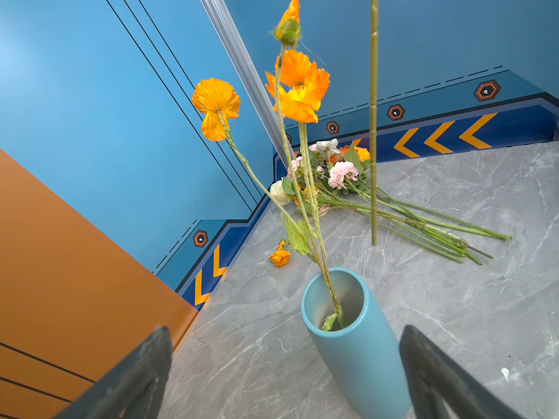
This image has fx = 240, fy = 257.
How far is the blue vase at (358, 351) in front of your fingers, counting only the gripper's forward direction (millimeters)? Around 76 millimeters.
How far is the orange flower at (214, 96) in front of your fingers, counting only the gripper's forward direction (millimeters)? Around 273 millimeters.
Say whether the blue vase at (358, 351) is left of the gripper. No.
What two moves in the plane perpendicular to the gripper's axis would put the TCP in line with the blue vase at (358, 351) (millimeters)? Right: 69 millimeters, down: 123 millimeters.
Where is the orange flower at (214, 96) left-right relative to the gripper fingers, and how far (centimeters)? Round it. Left: 9 centimeters.
